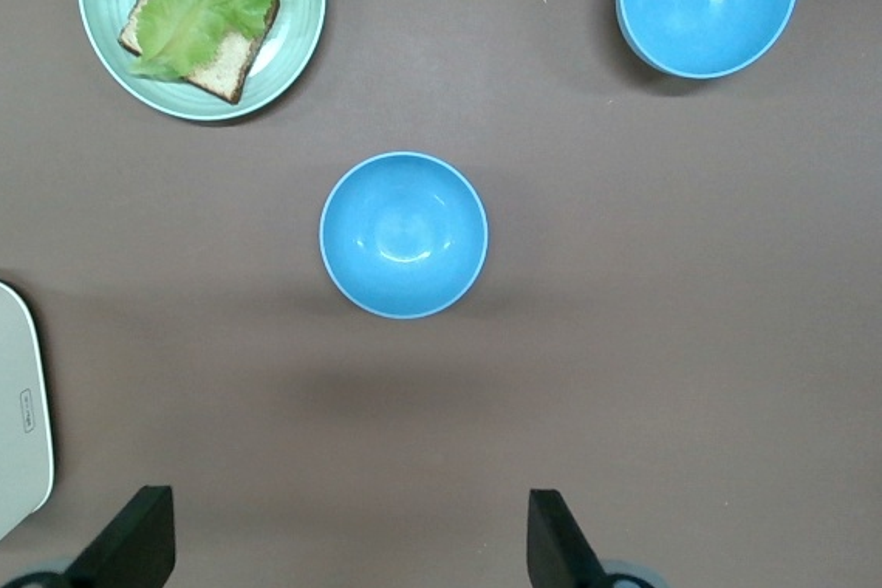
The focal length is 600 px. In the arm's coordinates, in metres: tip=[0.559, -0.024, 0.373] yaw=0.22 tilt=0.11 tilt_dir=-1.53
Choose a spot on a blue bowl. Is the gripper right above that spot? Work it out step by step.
Blue bowl: at (403, 234)
Going straight down, the gripper lands at: (388, 264)
Gap right in the picture ≈ 0.014 m
Gap up in the picture ≈ 0.026 m
Picture right, in the arm's axes = (cos(yaw), sin(yaw)) = (cos(0.22), sin(0.22)) = (0.976, 0.218)
Picture up, in the arm's axes = (-sin(yaw), cos(yaw)) = (-0.218, 0.976)
Move = gap right × picture right + gap up × picture up = 0.014 × (0.976, 0.218) + 0.026 × (-0.218, 0.976) = (0.008, 0.028) m
New position = tip + move = (0.559, -0.024) + (0.008, 0.028) = (0.567, 0.004) m
Length of the move = √(0.008² + 0.028²) = 0.029 m
Lined up (within 0.02 m)? 0.029 ≥ 0.02, so no
